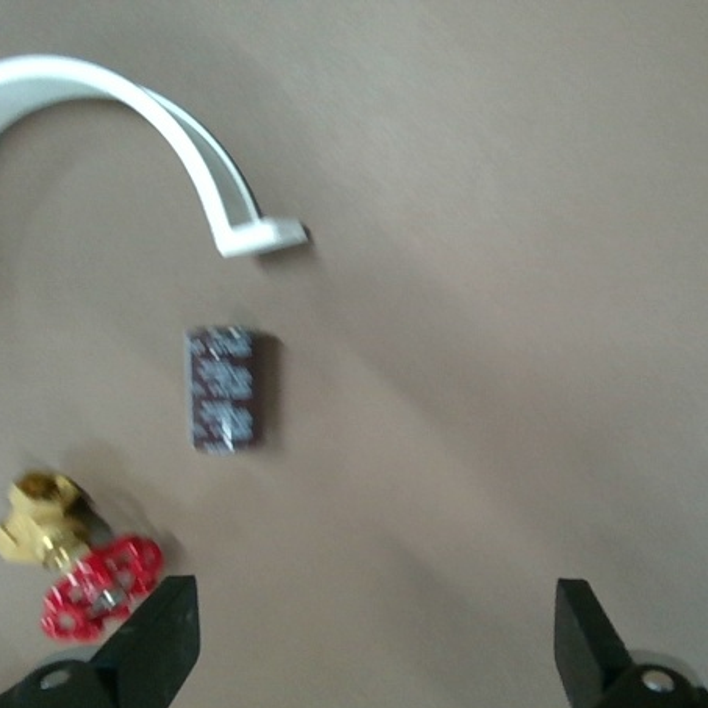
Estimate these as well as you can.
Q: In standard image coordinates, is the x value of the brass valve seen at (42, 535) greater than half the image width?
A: no
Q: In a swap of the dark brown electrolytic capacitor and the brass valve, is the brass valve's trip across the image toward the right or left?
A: right
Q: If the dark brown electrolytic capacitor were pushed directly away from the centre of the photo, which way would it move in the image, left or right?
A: left
